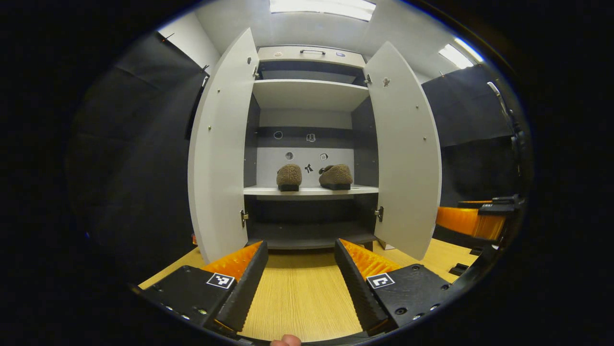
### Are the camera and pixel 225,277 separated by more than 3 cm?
Yes

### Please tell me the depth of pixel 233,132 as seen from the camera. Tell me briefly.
35.3 cm from the camera.

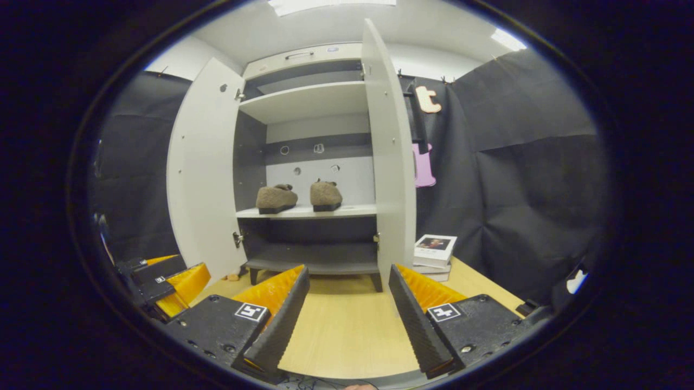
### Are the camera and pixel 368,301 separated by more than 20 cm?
Yes

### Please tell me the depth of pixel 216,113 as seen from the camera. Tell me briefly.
36.4 cm from the camera.

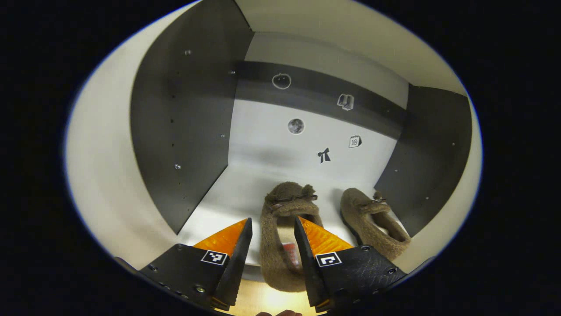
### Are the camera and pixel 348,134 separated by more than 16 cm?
Yes

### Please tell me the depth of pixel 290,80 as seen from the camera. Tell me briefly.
27.2 cm from the camera.

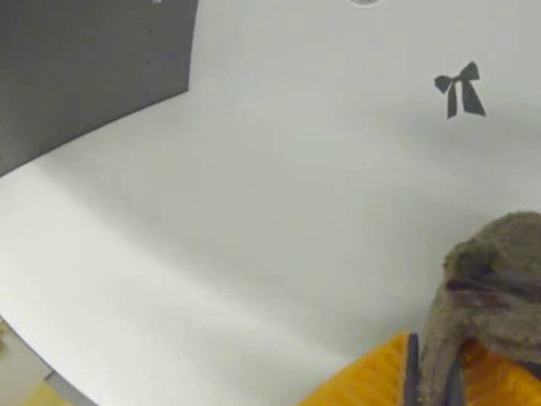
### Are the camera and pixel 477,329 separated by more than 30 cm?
No

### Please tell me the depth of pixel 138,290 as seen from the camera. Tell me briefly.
20.7 cm from the camera.

